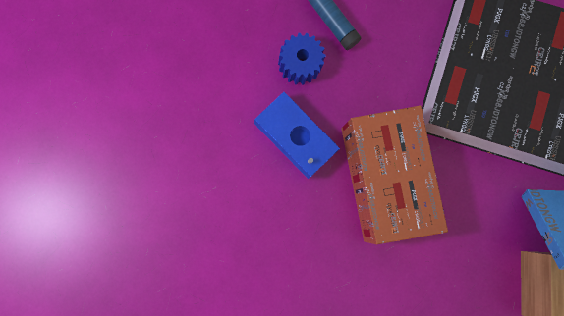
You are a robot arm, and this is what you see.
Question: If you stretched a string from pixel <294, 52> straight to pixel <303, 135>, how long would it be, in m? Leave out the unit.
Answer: 0.078

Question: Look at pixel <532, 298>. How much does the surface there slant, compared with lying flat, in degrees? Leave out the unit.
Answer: 90

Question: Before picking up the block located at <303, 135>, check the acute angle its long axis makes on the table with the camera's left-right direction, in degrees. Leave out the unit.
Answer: 46

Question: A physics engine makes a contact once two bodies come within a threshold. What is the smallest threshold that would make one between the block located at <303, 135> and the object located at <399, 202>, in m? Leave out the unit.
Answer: 0.010

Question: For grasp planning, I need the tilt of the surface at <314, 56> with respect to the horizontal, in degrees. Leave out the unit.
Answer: 0

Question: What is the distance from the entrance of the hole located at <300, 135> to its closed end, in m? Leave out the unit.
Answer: 0.013

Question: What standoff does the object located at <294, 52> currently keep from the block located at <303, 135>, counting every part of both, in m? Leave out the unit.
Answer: 0.017

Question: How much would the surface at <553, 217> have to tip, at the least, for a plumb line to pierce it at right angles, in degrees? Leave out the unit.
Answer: 37

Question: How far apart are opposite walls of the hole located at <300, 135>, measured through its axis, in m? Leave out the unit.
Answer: 0.019

